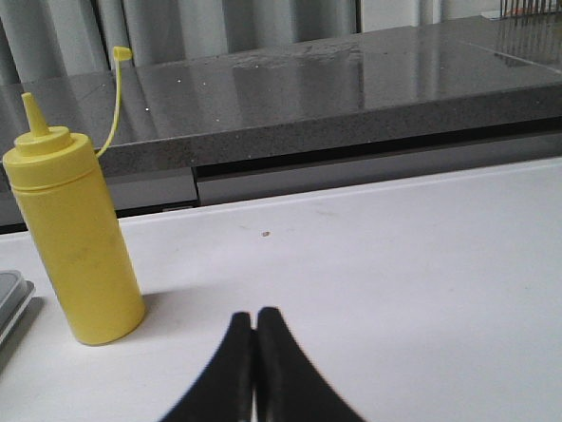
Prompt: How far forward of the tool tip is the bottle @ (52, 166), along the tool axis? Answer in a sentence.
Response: The along-axis distance from the fingertips to the bottle works out to 20.5 centimeters.

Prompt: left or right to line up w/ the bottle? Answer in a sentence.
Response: For alignment with the bottle, the direction of travel is left.

